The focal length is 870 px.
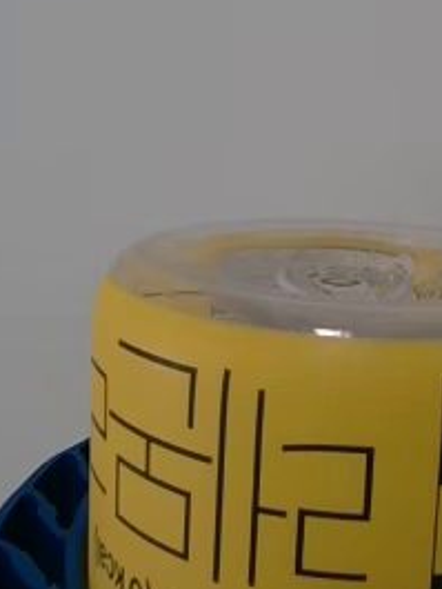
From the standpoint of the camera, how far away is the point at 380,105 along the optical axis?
0.892ft

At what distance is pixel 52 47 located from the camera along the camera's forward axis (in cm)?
28.6

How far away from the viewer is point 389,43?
0.268 m

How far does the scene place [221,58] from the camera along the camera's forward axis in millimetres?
278

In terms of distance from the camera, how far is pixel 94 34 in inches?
11.15

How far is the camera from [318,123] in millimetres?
276

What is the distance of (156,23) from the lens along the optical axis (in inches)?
11.00

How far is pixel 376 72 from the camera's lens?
0.271m
